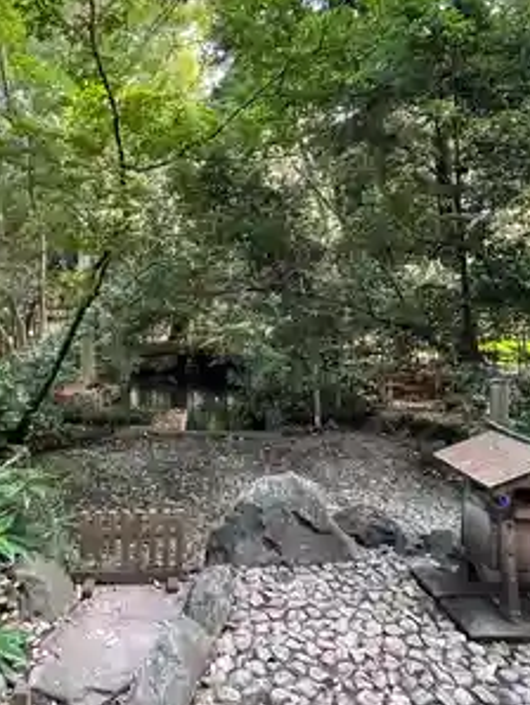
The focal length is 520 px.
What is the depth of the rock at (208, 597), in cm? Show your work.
Endpoints: (228, 567), (198, 625)
Real span ≈ 32.4 cm
Apparent span = √((228 − 198)² + (625 − 567)²) = 65 px
Distance = focal length × real span ÷ apparent span = 520 × 32.4 ÷ 65 = 259.2 cm
